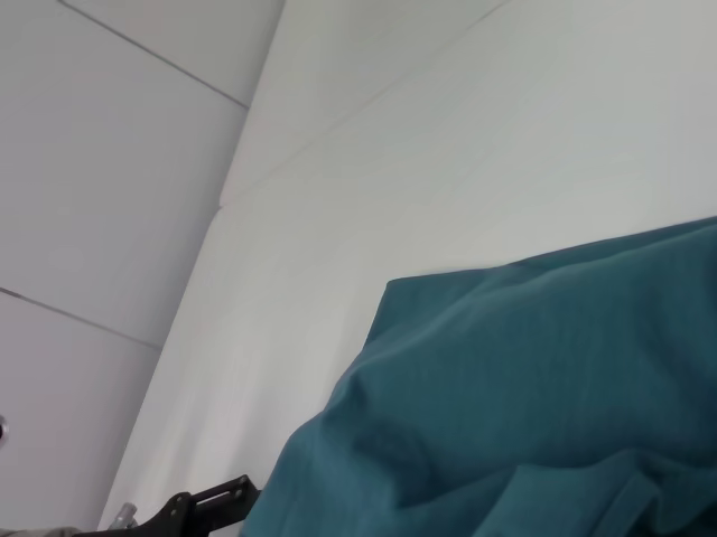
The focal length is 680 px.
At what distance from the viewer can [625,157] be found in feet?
1.069

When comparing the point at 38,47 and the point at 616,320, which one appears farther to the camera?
the point at 38,47

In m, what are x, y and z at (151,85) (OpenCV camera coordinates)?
(-0.307, -0.270, 0.987)

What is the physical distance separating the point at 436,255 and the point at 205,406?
1.152 ft

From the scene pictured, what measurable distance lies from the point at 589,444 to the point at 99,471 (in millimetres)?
807

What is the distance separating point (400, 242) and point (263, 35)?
736 mm

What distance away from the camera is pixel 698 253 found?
256 millimetres

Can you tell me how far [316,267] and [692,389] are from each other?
1.260 ft

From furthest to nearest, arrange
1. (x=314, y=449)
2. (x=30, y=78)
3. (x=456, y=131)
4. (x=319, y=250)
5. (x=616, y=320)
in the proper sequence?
(x=30, y=78) → (x=319, y=250) → (x=456, y=131) → (x=314, y=449) → (x=616, y=320)

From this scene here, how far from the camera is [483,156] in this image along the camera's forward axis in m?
0.432

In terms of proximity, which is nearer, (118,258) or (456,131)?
(456,131)

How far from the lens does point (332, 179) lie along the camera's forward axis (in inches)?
25.10

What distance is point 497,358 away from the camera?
27.0 cm

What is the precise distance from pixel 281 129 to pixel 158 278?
29.2 centimetres

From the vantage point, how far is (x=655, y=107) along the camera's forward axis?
0.323 metres

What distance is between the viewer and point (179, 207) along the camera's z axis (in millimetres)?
994

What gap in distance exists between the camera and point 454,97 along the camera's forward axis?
0.497 m

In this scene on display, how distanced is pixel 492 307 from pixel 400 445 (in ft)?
0.225

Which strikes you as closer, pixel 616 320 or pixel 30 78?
pixel 616 320

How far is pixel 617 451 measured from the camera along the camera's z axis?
0.238 m

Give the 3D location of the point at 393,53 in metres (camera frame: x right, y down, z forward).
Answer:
(0.027, -0.203, 0.632)

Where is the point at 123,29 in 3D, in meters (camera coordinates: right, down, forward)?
(-0.342, -0.345, 0.972)

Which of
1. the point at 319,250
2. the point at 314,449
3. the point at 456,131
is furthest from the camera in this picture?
the point at 319,250
